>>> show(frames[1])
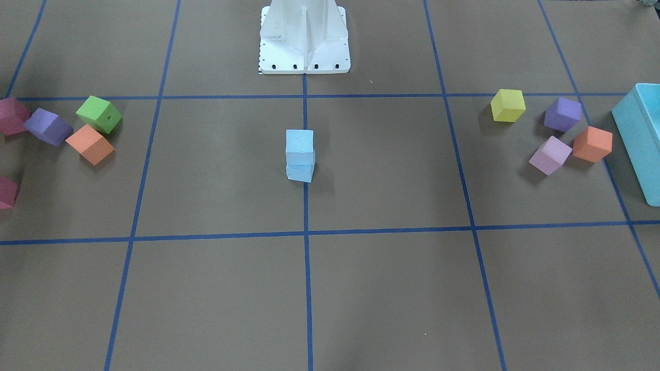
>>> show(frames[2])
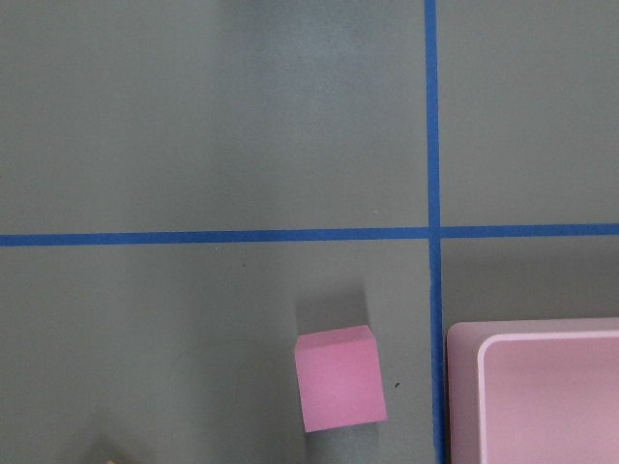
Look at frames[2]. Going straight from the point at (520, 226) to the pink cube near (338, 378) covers 205 millimetres.
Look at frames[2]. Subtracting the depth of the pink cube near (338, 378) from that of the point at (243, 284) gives 70 millimetres.
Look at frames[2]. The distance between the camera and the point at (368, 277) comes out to 384 millimetres.
